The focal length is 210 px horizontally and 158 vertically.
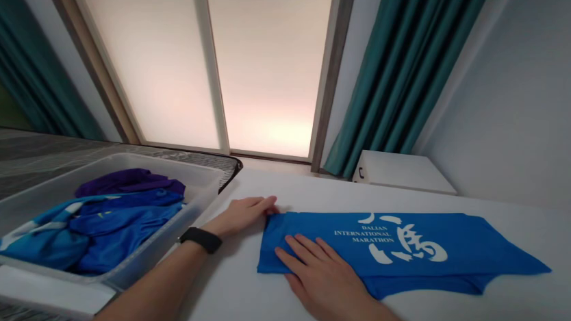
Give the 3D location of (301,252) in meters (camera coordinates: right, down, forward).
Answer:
(0.031, 0.200, 0.385)

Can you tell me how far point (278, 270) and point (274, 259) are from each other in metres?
0.020

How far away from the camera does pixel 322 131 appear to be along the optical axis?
1524mm

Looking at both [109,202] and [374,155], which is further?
[374,155]

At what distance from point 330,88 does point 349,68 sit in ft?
0.657

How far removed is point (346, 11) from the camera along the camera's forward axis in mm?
957

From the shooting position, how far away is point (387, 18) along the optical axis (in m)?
0.844

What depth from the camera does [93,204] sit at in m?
0.475

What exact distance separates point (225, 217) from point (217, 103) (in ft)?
4.976

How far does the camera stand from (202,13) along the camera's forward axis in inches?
46.66

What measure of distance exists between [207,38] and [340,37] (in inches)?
32.68

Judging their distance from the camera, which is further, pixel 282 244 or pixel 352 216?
pixel 352 216

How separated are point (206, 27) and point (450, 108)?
5.330 ft

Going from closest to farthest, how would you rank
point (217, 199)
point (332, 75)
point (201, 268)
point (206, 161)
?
point (201, 268) < point (217, 199) < point (206, 161) < point (332, 75)

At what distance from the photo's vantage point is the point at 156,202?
52.3cm

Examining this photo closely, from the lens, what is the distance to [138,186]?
0.547 meters

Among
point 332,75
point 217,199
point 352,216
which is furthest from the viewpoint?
point 332,75

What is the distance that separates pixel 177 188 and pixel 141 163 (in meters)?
0.131

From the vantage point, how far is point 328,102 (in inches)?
52.34

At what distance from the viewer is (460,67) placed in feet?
3.396

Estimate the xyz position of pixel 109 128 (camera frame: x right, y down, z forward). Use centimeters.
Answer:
(-162.8, -41.3, 214.6)

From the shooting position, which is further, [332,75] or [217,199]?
[332,75]

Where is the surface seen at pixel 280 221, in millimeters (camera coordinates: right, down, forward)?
(-6, 159, 458)
